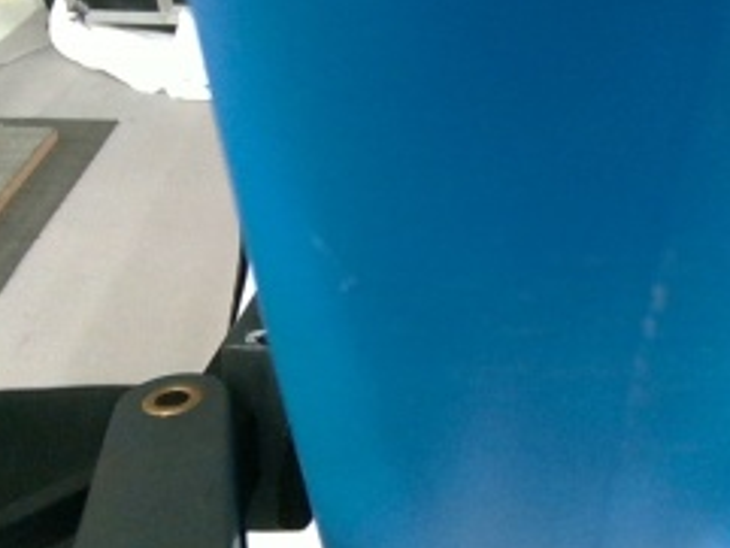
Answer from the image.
Estimate the distance that separates the spot at pixel (71, 77) and the spot at pixel (349, 507).
A) 54.1 inches
B) 77.4 inches
C) 37.8 inches
-> B
Estimate how far the spot at pixel (262, 510) lies from the spot at pixel (140, 77) in the physical scene.
A) 71.9 inches
B) 105.1 inches
-> A
Let me check the distance from the spot at pixel (222, 301) to the spot at pixel (140, 498).
A) 43.5 inches
B) 20.9 inches
-> A
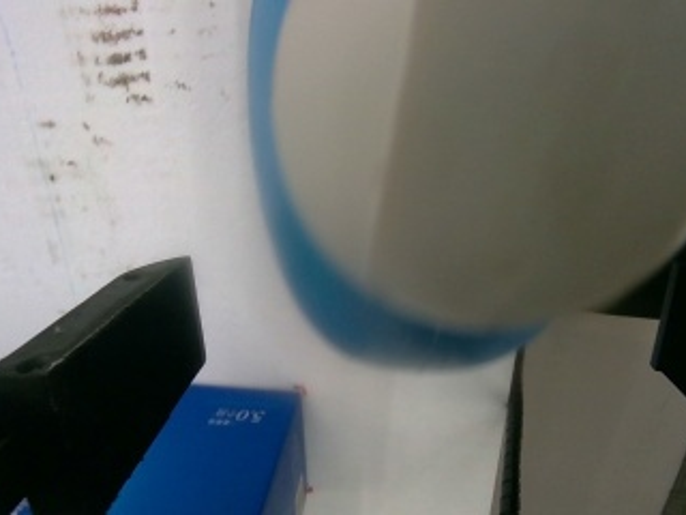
Estimate the distance that separates the spot at pixel (674, 481) and the spot at pixel (326, 344).
A) 26.2 inches
B) 85.9 inches
C) 47.5 inches
-> C
Estimate how far the spot at pixel (537, 490) lies from the spot at pixel (211, 200) in the physical scene.
A) 46.4 inches
B) 28.4 inches
-> A
Let me check the distance from the spot at pixel (153, 127) to the spot at pixel (37, 46).
A) 1.0 inches
B) 2.8 inches
C) 4.9 inches
D) 1.7 inches
-> B
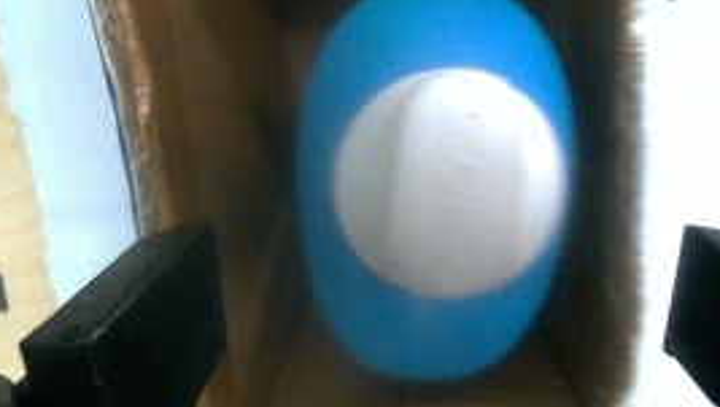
Estimate the distance that separates the spot at pixel (707, 36) and the spot at pixel (146, 63).
A) 9.5 inches
B) 18.2 inches
C) 66.6 inches
D) 34.8 inches
-> A
Estimate how far the spot at pixel (454, 87) lies from the spot at pixel (688, 36) in the physical scene.
A) 11.0 inches
B) 15.9 inches
C) 7.6 inches
-> C
Let me check the distance from the spot at pixel (144, 303) to the spot at pixel (39, 349).
A) 1.9 inches
B) 0.6 inches
C) 1.0 inches
D) 3.5 inches
-> B
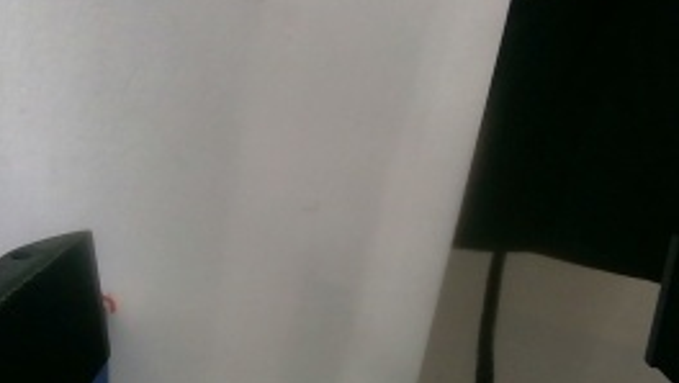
Estimate the distance that separates the spot at pixel (520, 296) and the spot at pixel (240, 294).
A) 55.2 inches
B) 30.3 inches
-> B
Estimate how far the spot at pixel (621, 96) lies from the spot at pixel (484, 312) in the physical scene.
A) 25.0 inches
B) 46.8 inches
-> A
Let me check the distance from the spot at pixel (240, 70) to the spot at pixel (389, 62).
A) 1.2 inches
B) 2.2 inches
C) 0.6 inches
-> B
